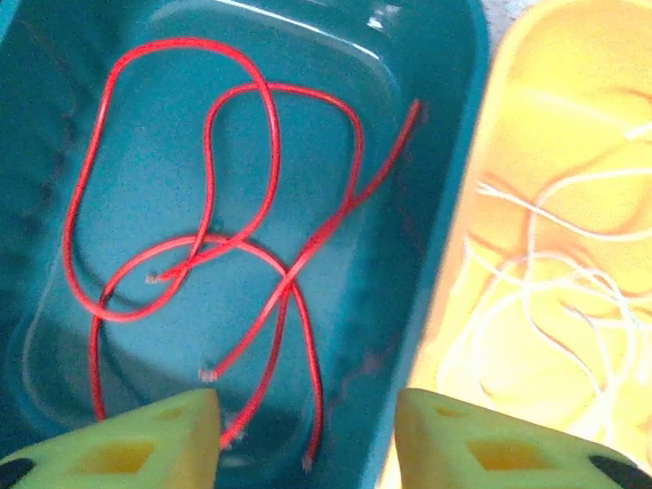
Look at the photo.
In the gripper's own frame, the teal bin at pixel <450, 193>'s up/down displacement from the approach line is 2.0 cm up.
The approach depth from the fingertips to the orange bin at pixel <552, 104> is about 16.2 cm.
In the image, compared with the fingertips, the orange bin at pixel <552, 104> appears higher.
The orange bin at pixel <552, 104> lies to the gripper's right.
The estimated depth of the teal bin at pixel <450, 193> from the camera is 15.3 cm.
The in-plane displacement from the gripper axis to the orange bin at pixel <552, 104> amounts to 12.3 cm right and 3.8 cm up.
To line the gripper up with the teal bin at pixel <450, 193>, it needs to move 5.0 cm right.
